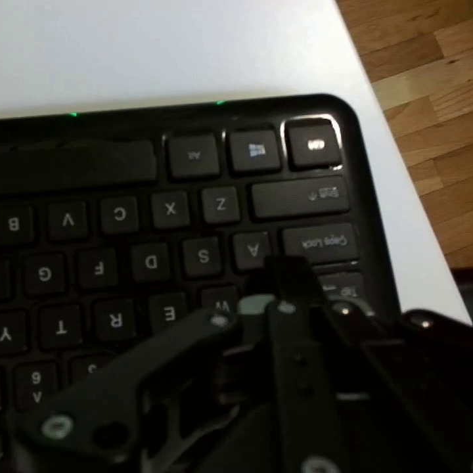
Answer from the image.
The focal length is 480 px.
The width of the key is 1.3 centimeters.
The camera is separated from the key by 17.7 centimeters.
